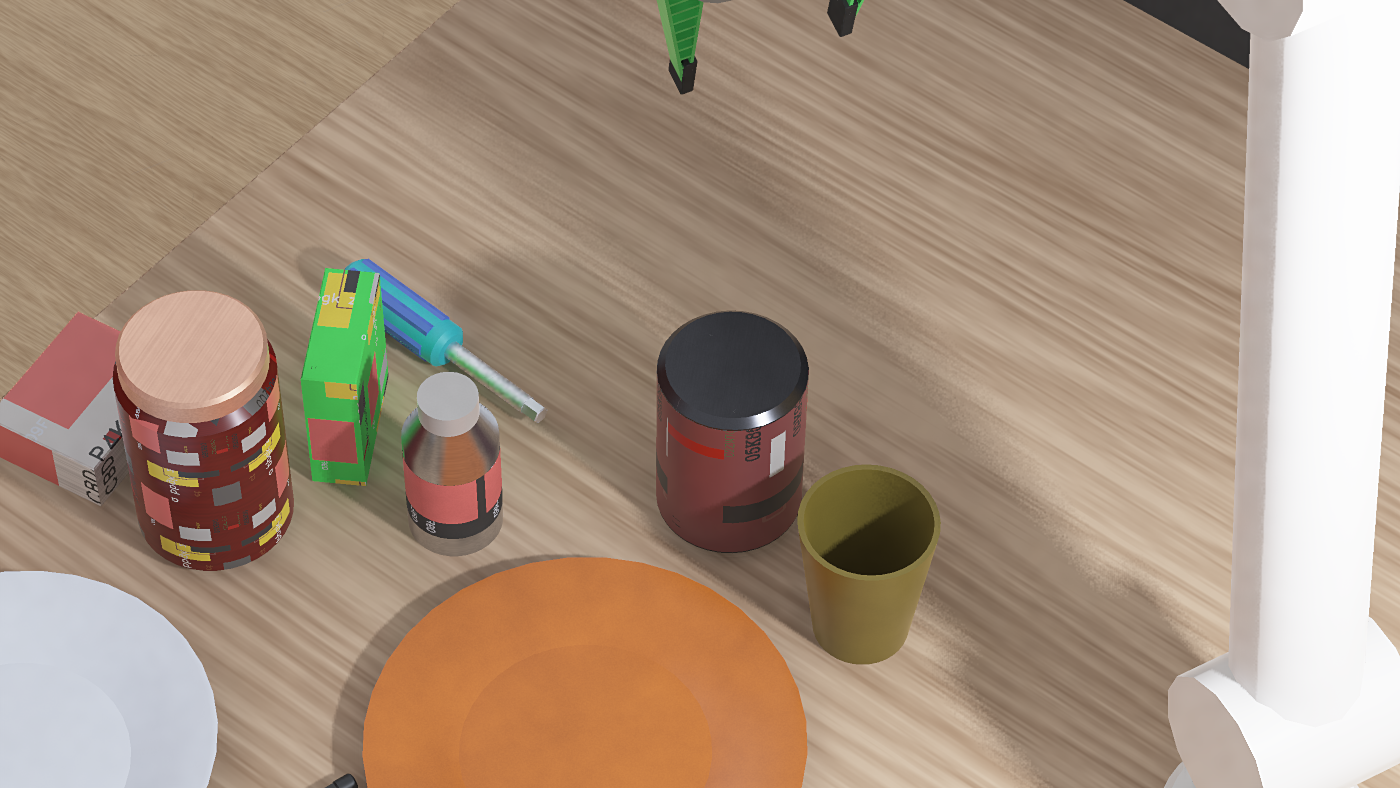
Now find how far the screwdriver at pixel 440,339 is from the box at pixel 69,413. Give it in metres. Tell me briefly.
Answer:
~0.2 metres
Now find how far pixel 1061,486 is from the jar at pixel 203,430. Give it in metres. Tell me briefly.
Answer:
~0.4 metres
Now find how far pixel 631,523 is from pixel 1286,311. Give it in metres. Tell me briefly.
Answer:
~0.5 metres
